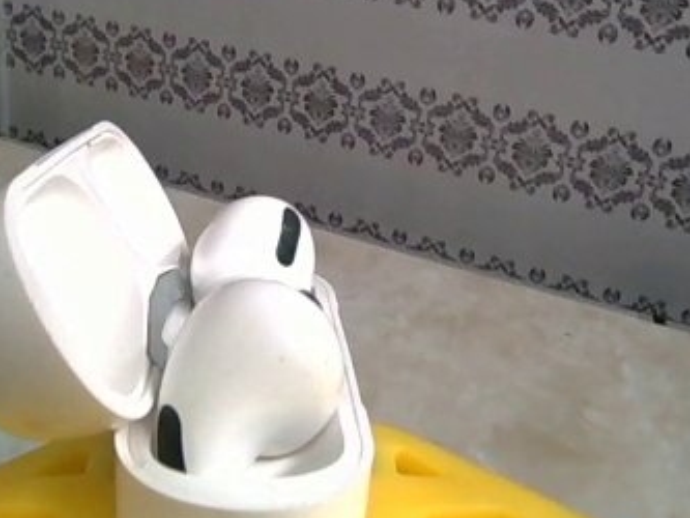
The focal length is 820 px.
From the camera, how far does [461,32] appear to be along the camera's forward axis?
0.637 meters

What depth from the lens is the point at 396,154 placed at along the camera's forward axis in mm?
702

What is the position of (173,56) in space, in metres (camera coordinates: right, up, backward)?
(-0.156, 0.184, -0.721)

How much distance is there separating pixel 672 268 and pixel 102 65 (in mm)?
524

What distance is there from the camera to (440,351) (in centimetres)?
55.1

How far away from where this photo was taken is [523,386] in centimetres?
53.4

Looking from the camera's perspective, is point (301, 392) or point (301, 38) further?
point (301, 38)

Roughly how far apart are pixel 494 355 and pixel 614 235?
0.623 ft

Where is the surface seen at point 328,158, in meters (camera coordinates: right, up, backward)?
(-0.015, 0.089, -0.723)

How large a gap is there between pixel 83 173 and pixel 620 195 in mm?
636

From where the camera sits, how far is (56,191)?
67mm

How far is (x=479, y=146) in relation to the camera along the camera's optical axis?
67.8 cm

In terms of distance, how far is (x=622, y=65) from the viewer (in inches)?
24.28

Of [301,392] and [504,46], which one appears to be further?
[504,46]

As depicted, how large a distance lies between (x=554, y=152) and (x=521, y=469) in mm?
283

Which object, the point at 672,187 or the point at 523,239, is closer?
the point at 672,187

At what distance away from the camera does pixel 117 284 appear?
69mm
